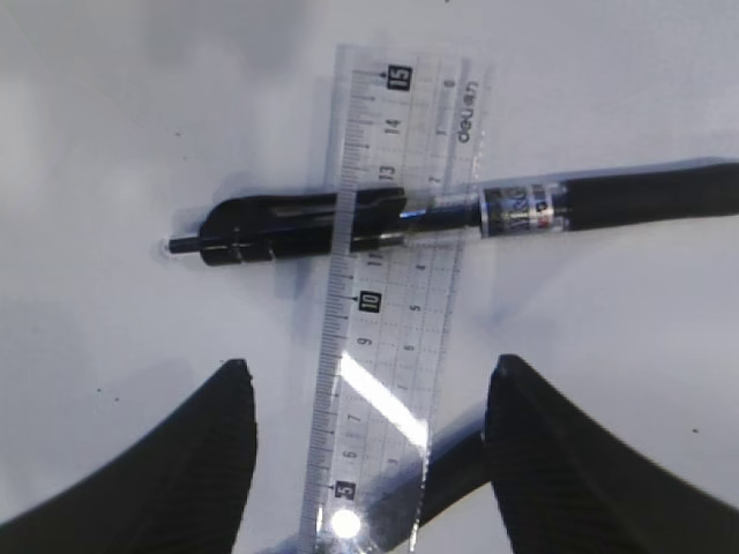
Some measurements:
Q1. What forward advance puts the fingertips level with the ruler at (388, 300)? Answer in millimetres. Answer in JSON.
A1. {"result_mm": 15}

